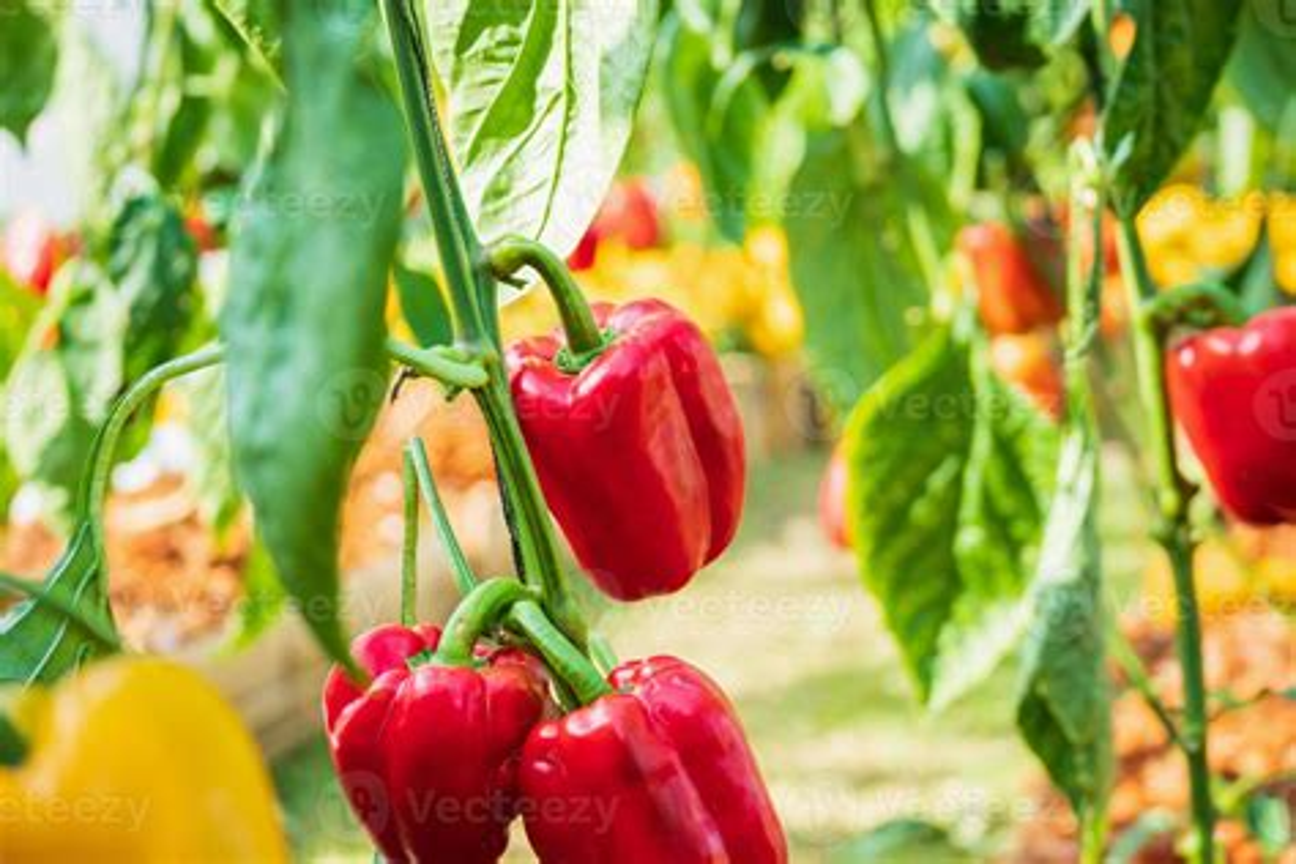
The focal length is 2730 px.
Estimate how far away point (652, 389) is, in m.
0.819
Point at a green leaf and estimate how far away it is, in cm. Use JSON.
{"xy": [1070, 638], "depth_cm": 92.6}
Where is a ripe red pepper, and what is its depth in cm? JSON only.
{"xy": [635, 447], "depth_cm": 81.8}
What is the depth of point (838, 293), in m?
1.251
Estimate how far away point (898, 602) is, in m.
1.071
